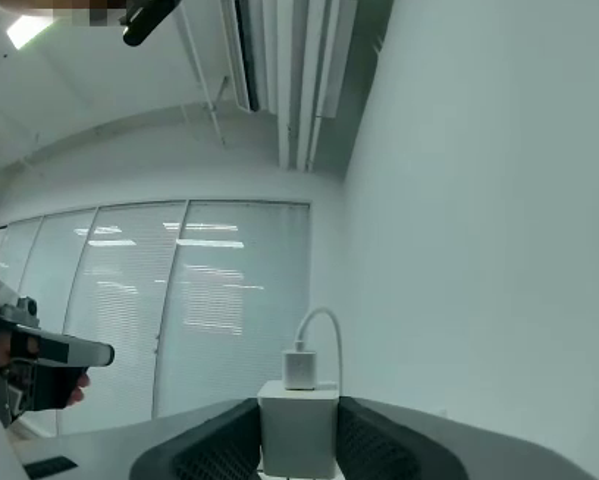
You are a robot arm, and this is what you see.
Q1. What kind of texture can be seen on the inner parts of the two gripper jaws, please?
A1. A fine mesh-like grid

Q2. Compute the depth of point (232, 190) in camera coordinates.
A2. 1.99m, roughly.

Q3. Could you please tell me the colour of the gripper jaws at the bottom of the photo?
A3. Black

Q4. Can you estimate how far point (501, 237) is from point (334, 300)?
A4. About 1.28m.

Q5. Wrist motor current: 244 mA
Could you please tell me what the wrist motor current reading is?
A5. 244 mA

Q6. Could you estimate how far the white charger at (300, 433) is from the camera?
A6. It's about 0.08m away.

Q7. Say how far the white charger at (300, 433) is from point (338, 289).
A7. Close to 1.53m.

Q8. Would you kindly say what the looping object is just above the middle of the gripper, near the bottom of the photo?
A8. A cable

